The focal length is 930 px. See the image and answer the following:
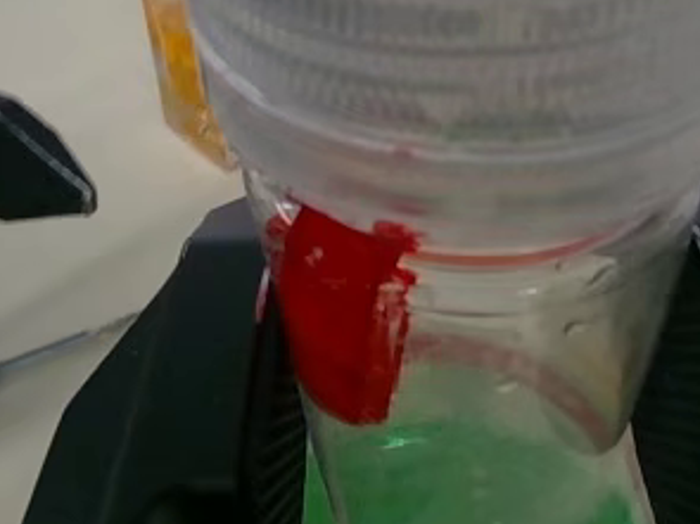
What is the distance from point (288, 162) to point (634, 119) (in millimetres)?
21

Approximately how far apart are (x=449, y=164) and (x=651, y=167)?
0.52 inches

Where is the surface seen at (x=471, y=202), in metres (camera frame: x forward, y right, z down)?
(0.056, 0.007, -0.004)

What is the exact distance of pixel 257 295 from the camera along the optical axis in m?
0.069

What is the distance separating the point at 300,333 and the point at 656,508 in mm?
38

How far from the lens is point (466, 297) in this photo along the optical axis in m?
0.063

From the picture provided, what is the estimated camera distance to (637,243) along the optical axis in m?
0.064

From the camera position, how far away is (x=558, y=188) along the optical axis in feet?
0.185

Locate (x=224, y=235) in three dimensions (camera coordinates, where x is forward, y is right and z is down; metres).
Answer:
(0.075, -0.010, -0.002)

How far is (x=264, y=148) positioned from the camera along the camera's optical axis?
60mm

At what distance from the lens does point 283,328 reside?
71 mm

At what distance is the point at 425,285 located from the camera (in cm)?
6.2

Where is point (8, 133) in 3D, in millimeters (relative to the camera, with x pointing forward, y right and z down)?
(189, -69, -26)

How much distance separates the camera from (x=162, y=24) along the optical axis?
0.373 meters

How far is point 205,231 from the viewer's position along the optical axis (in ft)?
0.249
